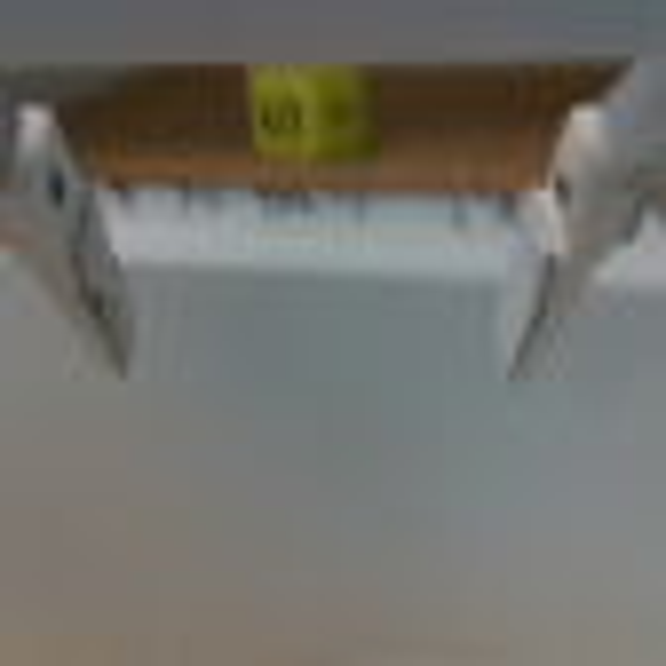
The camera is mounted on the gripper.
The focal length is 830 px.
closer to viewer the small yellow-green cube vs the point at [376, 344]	The point at [376, 344].
